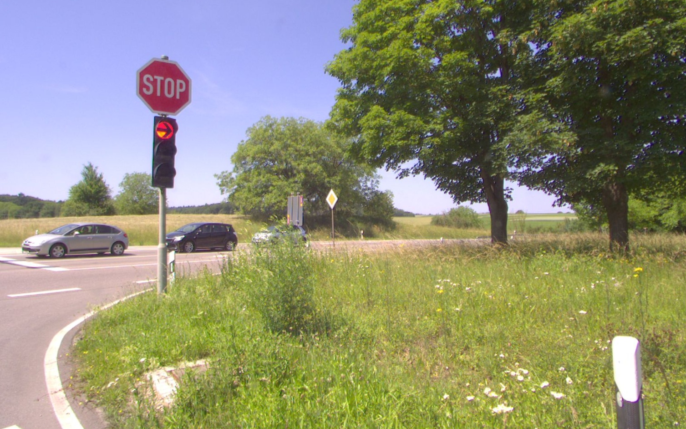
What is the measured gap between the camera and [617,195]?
14306mm

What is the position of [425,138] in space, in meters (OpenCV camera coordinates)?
(2.57, -2.28, 14.22)

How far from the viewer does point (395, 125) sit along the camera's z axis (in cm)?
1287

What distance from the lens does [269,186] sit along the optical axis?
50.0m

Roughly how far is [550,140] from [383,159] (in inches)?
212

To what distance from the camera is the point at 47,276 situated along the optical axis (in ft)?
41.2

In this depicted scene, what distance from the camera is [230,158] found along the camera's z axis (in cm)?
5520

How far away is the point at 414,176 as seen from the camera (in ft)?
47.2

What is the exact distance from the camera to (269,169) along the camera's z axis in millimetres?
49361

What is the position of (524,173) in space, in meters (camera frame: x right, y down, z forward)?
(4.93, -1.06, 12.52)

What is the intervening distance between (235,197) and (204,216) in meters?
5.64

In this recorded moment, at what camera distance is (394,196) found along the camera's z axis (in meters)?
61.1

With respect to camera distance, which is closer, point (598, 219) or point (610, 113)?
point (610, 113)

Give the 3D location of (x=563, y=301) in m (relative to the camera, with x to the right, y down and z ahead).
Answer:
(3.29, 1.25, 6.86)

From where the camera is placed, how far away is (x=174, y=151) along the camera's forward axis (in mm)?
7349

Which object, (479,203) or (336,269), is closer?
(336,269)

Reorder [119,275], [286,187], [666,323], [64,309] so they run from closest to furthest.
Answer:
[666,323], [64,309], [119,275], [286,187]

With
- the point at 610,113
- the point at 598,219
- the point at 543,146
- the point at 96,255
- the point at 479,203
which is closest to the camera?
the point at 543,146

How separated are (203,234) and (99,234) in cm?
560

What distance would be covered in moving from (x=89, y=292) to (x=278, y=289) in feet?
24.4

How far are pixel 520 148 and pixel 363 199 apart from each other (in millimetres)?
49791

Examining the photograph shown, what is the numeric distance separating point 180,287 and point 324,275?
9.69 ft

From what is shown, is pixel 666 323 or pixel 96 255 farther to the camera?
pixel 96 255
